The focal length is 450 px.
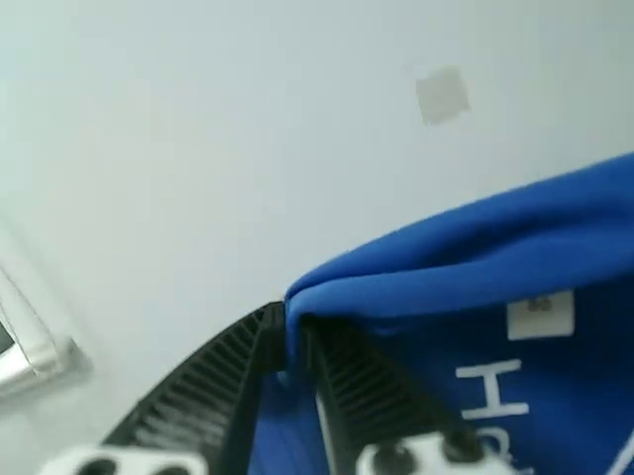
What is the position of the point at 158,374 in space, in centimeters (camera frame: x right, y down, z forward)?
(-22.5, 19.5, 64.2)

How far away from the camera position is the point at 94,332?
2.062 ft

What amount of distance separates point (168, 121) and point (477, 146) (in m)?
0.400

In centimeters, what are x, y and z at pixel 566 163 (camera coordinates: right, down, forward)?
(32.1, -9.6, 57.6)

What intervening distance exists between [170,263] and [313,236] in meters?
0.198

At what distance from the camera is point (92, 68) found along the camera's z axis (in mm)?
576

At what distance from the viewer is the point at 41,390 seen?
0.654m

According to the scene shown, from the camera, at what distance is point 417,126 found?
1.876 ft

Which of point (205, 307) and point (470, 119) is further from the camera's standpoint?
point (205, 307)

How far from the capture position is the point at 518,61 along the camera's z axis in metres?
0.550

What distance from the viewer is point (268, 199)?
596 mm

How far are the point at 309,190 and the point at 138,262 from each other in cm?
25.3

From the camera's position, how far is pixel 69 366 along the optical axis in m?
0.639

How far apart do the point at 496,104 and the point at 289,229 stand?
0.306 metres

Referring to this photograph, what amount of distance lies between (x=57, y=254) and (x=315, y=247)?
35.1 centimetres

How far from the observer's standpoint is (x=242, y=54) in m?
0.566

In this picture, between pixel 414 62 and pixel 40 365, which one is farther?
pixel 40 365

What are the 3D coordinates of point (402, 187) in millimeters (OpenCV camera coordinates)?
(116, -67, 592)

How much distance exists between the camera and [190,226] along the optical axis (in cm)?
60.3

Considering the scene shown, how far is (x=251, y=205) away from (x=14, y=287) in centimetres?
35.1

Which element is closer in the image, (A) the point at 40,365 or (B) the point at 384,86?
(B) the point at 384,86
